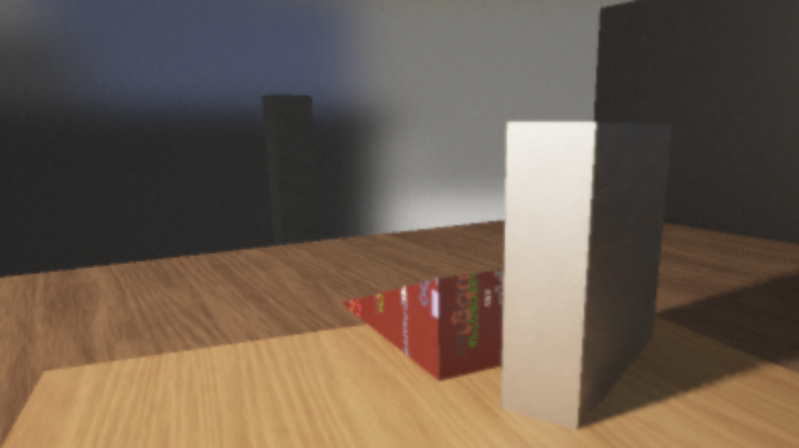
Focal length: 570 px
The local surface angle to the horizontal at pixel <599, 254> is 90°.
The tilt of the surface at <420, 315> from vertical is 0°.
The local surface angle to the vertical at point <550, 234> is 0°.
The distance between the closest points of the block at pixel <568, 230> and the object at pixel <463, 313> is 0.9 inches.
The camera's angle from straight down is 81°.
